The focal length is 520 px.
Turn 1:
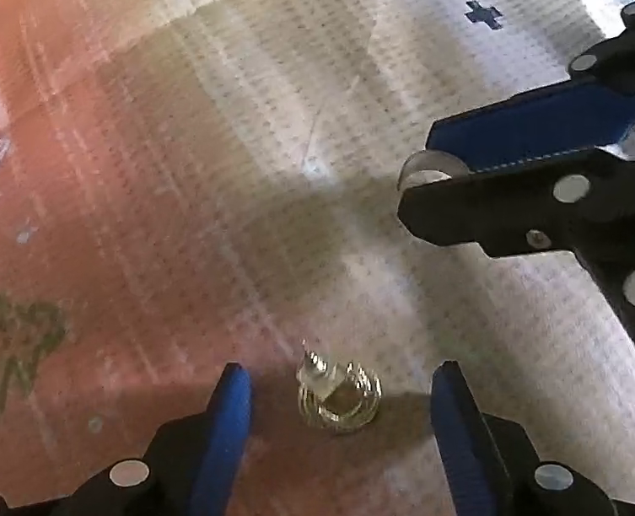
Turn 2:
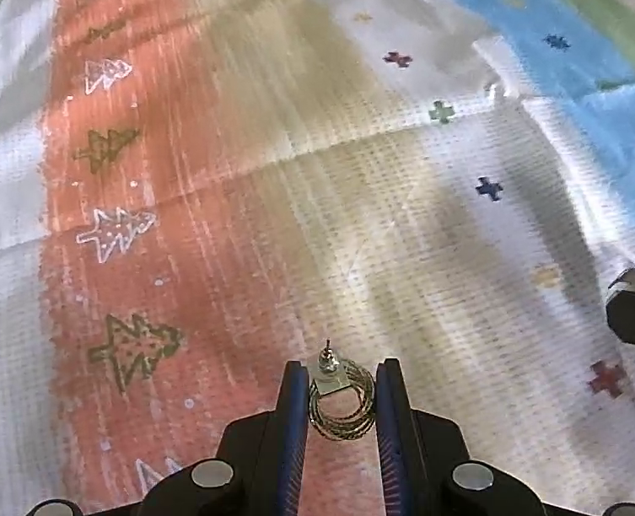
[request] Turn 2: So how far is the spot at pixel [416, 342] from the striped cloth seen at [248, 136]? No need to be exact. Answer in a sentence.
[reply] As the crow flies, the spot at pixel [416, 342] to the striped cloth seen at [248, 136] is 15 cm.
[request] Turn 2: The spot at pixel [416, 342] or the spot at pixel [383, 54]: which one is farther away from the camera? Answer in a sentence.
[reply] Given the spot at pixel [416, 342] and the spot at pixel [383, 54], the farther one from the lens is the spot at pixel [383, 54].
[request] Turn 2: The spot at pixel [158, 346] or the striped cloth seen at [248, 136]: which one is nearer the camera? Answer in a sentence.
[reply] Depth-wise, of the spot at pixel [158, 346] and the striped cloth seen at [248, 136], the nearer is the spot at pixel [158, 346].
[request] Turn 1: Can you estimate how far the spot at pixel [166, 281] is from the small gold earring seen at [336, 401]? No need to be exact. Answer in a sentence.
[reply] The direct distance between the small gold earring seen at [336, 401] and the spot at pixel [166, 281] works out to 5 cm.
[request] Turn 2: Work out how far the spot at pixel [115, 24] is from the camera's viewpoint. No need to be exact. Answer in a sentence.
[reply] The depth at the spot at pixel [115, 24] is 36 cm.
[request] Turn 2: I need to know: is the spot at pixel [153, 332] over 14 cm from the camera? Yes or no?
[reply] yes
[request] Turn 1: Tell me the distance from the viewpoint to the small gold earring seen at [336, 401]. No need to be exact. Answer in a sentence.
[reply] By my estimate, the small gold earring seen at [336, 401] is 12 cm from the camera.
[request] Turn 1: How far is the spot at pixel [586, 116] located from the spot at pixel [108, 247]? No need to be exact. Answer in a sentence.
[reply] The spot at pixel [586, 116] and the spot at pixel [108, 247] are 13 cm apart.
